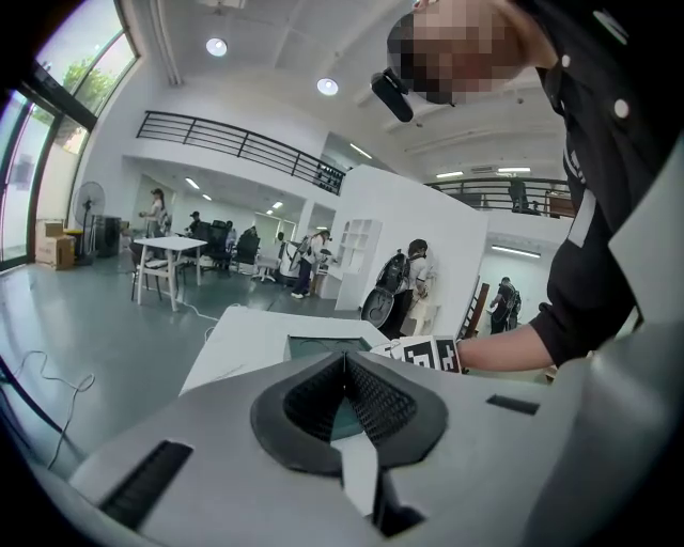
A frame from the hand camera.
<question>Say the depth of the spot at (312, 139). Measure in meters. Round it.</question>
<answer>3.75</answer>
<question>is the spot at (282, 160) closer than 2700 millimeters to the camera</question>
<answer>No.</answer>
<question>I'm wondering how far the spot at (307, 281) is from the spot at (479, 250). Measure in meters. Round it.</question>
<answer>2.89</answer>
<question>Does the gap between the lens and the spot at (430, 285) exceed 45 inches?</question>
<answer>Yes.</answer>
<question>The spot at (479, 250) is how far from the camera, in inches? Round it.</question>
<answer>63</answer>
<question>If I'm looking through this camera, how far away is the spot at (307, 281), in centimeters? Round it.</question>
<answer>321</answer>
